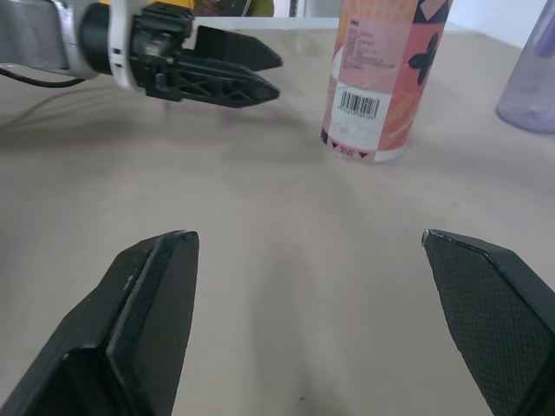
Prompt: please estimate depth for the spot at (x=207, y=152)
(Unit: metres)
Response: It's about 0.249 metres away.

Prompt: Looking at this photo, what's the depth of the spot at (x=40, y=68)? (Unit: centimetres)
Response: Estimated at 24.2 centimetres.

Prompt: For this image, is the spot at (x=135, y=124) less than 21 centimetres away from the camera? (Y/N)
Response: N

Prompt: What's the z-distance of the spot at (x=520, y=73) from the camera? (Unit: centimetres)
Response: 30.7 centimetres from the camera.

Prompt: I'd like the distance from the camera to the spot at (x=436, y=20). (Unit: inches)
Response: Roughly 7.8 inches.

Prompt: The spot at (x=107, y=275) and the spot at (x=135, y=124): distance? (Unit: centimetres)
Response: roughly 23.7 centimetres

